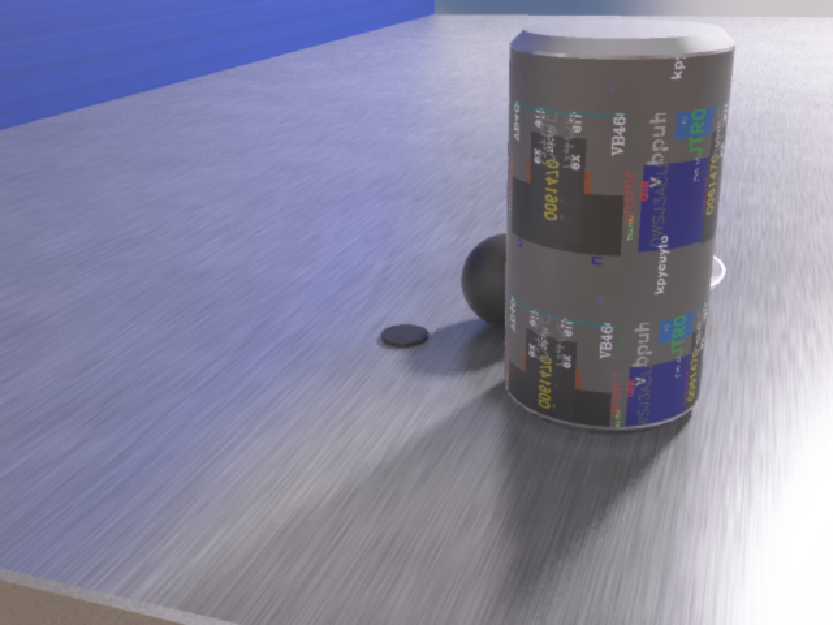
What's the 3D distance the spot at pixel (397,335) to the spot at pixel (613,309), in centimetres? 11.4 cm.
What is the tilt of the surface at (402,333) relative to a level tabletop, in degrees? 0°.
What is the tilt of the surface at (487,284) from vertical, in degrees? 13°.
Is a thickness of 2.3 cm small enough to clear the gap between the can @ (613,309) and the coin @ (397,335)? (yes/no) Yes.
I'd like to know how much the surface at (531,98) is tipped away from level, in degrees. 90°.
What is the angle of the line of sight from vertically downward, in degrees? 68°.
